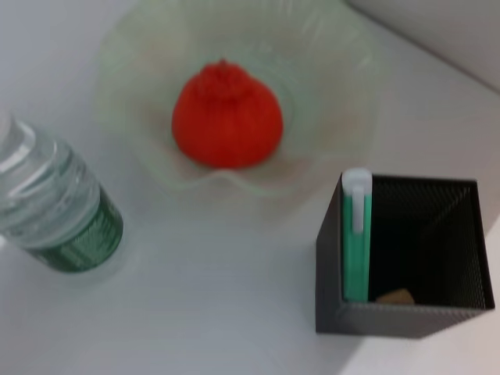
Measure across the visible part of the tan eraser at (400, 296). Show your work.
Actual span: about 2.1 cm
Edges: (380, 296), (412, 296)
Apparent span = 412 - 380 = 32 px
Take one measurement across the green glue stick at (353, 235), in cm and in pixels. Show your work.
Actual span: about 1.5 cm
Edges: (343, 235), (369, 235)
Apparent span = 369 - 343 = 26 px
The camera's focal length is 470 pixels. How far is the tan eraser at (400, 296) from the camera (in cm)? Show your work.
Depth = focal length * actual span / apparent span = 470 * 2.1 / 32 = 30.8 cm
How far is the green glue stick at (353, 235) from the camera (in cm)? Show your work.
Depth = focal length * actual span / apparent span = 470 * 1.5 / 26 = 27.1 cm
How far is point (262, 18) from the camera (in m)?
0.419
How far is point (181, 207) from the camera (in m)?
0.363
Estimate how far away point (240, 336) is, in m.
0.318
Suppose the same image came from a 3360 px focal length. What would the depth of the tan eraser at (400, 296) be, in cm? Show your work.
Depth = focal length * actual span / apparent span = 3360 * 2.1 / 32 = 220.5 cm
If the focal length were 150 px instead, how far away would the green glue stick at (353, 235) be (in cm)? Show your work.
Depth = focal length * actual span / apparent span = 150 * 1.5 / 26 = 8.7 cm
